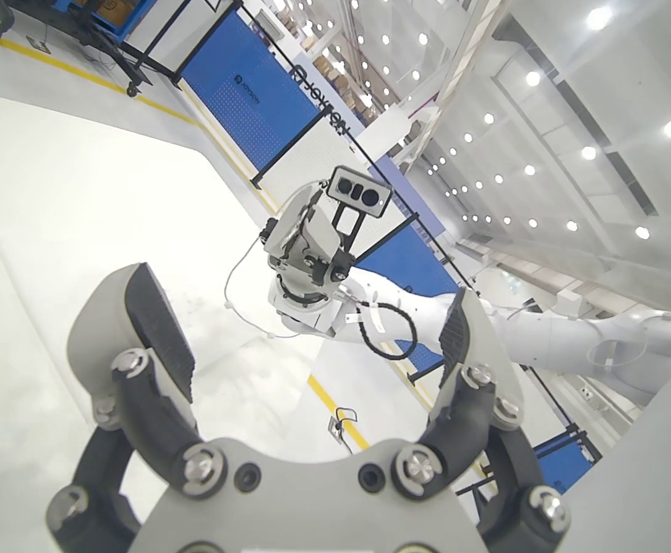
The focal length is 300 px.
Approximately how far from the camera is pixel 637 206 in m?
4.032

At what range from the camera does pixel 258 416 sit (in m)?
0.403

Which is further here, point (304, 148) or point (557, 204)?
point (557, 204)

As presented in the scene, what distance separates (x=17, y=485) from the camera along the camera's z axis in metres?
0.167

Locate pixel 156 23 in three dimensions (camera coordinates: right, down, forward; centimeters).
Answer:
(-163.5, -232.8, 243.1)

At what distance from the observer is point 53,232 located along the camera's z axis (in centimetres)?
28.8

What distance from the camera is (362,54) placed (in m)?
5.937

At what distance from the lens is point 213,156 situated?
276.9 centimetres

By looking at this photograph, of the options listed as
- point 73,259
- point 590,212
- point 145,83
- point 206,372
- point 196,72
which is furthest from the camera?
point 590,212

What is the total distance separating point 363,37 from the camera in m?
5.751

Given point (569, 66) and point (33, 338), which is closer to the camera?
point (33, 338)

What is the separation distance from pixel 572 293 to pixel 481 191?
2585mm

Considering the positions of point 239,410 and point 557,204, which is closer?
point 239,410

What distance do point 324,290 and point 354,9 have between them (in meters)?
7.136

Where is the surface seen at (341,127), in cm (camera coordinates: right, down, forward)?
(6.2, -147.2, 289.9)

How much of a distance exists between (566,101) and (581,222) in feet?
7.877

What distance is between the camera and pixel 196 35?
2671 mm

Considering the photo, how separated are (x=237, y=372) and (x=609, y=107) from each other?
4.880 meters

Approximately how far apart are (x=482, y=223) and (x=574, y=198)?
5.881 ft

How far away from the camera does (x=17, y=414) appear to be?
0.188 metres

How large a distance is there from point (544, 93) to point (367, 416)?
15.461 ft

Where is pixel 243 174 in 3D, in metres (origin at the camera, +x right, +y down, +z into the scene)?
(-0.981, -1.096, 3.091)

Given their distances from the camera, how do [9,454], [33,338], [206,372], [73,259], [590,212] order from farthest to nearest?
[590,212], [206,372], [73,259], [33,338], [9,454]
